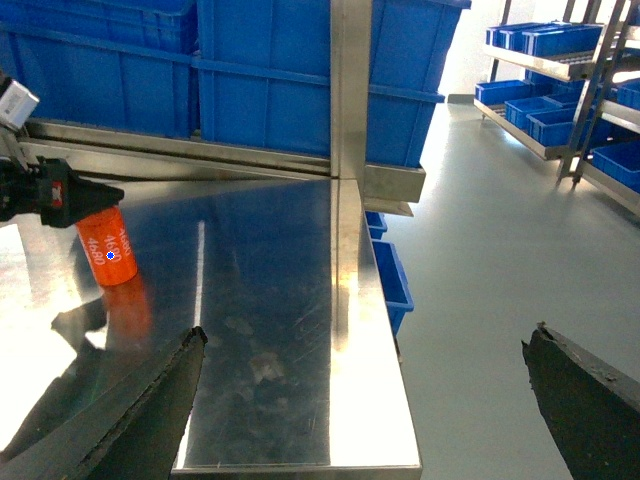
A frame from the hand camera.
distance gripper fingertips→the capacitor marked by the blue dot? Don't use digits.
forty-three centimetres
